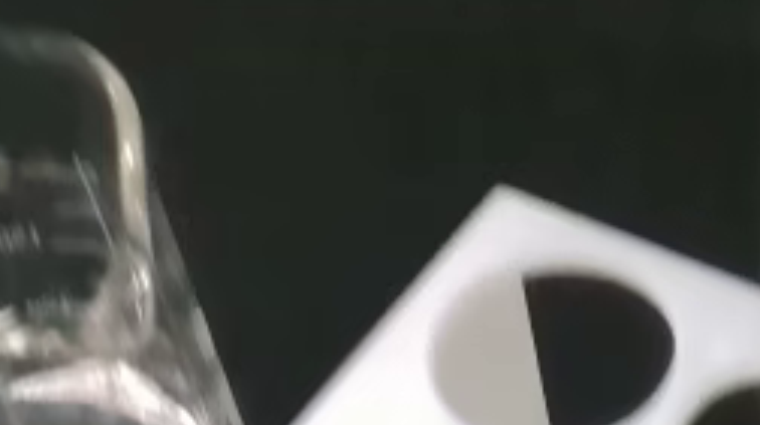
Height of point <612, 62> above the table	0.000 meters.
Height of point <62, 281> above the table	0.046 meters.
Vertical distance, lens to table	0.270 meters.
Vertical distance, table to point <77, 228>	0.058 meters.
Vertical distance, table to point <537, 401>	0.071 meters.
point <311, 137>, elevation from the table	0.000 meters.
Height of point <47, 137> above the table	0.078 meters.
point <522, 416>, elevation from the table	0.072 meters.
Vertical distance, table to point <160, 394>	0.064 meters.
